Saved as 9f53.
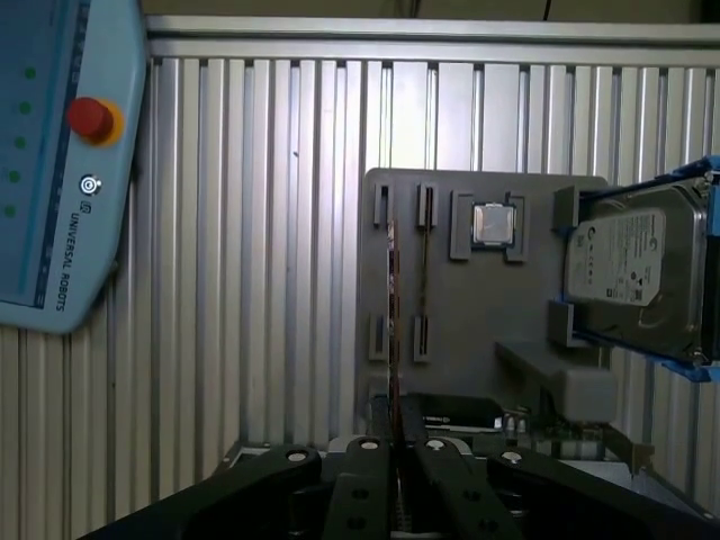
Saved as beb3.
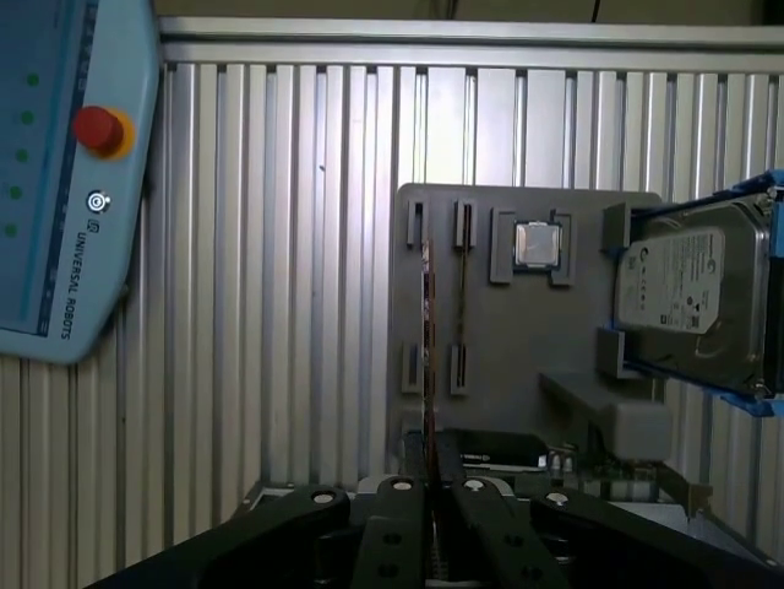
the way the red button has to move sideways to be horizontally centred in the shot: right.
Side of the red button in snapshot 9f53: left.
